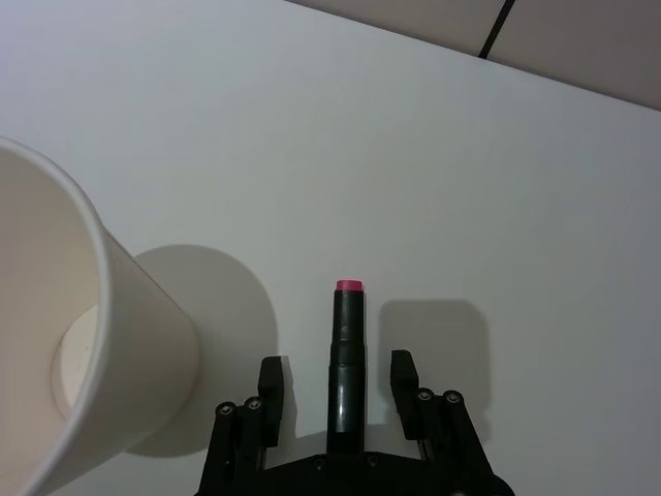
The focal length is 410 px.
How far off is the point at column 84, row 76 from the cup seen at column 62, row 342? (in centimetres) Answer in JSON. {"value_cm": 15.5}
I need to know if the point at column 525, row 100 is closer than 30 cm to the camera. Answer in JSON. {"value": true}
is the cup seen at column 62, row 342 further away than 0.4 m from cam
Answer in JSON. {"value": false}
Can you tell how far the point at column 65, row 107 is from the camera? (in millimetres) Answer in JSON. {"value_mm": 231}
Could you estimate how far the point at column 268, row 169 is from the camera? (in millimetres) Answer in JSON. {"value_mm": 218}
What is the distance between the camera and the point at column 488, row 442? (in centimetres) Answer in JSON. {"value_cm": 18.5}
